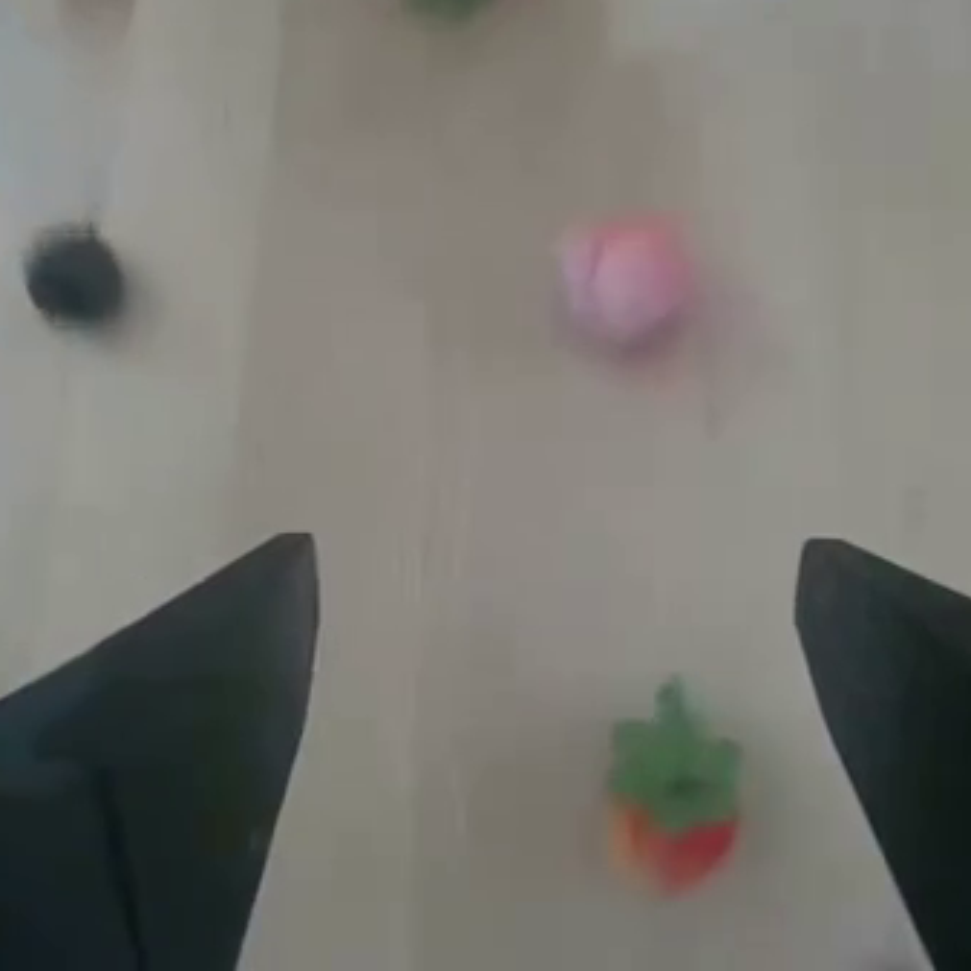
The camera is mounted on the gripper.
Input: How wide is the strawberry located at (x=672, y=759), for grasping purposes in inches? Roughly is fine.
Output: 1
